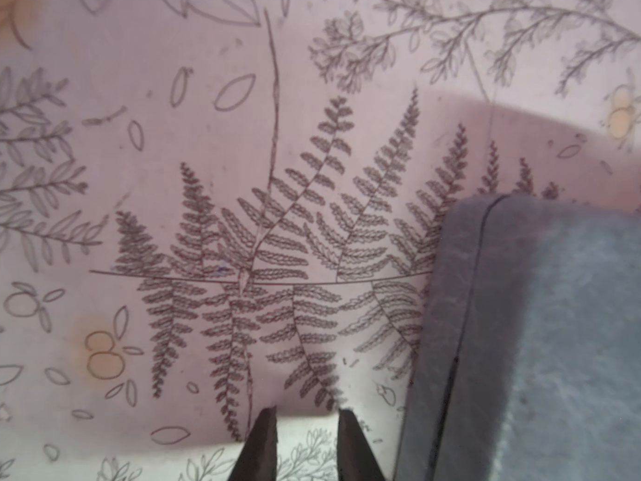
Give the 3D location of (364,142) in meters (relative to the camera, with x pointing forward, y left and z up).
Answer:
(0.089, -0.013, 0.026)

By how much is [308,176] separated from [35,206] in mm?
67

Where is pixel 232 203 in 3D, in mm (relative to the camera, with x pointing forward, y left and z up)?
(84, 24, 9)

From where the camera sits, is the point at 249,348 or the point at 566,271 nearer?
the point at 566,271

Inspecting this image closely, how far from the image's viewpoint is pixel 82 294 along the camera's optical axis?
0.079 meters

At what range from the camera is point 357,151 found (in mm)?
89

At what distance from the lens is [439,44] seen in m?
0.089

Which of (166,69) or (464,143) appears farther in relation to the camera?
(464,143)

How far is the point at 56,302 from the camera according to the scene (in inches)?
3.08

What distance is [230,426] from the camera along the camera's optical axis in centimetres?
9.5

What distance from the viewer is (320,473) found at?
10.5cm

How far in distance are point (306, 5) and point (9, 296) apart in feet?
0.330

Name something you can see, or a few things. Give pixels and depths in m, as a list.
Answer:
- slate-blue case (556, 341): 0.073 m

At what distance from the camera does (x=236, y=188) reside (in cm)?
8.3

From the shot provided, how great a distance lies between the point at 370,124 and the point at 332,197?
0.022 metres

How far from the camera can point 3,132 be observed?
70 mm

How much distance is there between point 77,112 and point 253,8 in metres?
0.048
